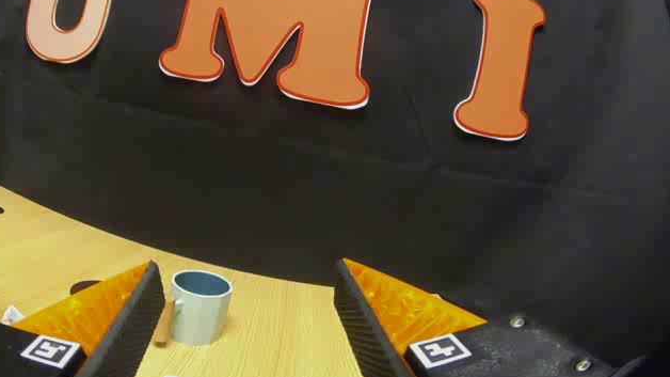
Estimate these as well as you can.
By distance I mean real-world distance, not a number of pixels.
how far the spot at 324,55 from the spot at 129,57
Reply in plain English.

Roughly 36.6 cm.

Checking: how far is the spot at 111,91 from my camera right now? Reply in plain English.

Approximately 52.4 cm.

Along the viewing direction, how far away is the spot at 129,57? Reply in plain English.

I'd estimate 50.2 cm.

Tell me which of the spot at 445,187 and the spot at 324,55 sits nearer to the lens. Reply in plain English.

The spot at 324,55.

